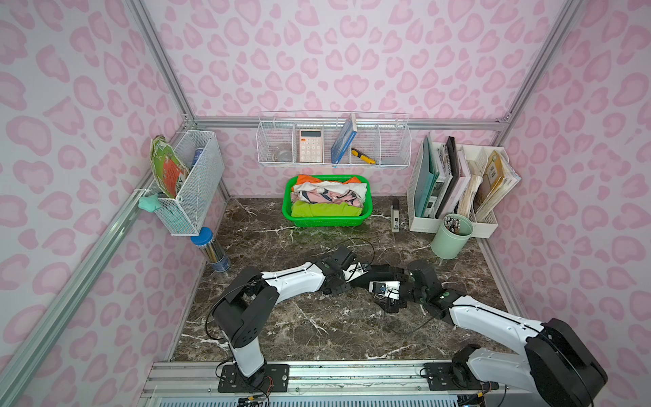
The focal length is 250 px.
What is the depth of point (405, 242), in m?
1.06
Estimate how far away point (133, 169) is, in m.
0.71
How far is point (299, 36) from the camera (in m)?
0.78
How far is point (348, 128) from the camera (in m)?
0.89
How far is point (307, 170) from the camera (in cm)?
116.7
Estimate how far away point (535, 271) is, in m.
0.89
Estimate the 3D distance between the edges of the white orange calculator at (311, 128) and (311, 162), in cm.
12.9
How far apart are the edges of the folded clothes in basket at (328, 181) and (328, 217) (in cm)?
16.9
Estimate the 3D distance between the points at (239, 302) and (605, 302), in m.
0.91
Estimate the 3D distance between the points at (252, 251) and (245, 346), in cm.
58.6
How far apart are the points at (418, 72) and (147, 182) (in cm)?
91.9
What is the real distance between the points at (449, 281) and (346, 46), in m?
0.89
